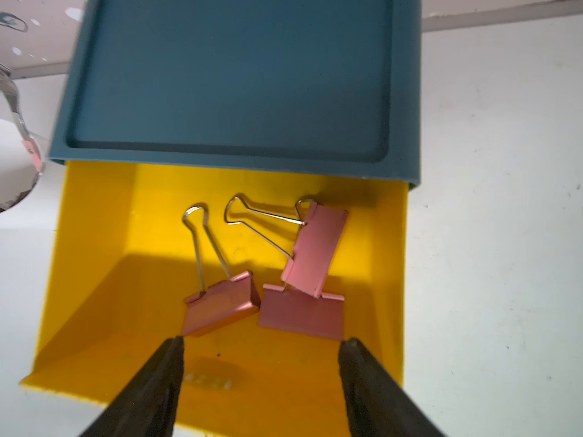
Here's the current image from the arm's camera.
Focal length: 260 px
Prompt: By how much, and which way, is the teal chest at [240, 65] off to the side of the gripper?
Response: Left: 1.1 cm

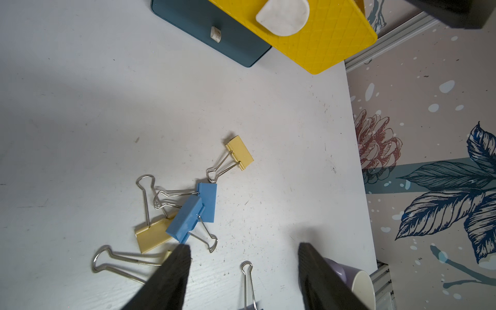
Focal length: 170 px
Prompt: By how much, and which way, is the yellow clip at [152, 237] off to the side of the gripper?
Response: Left: 10.7 cm

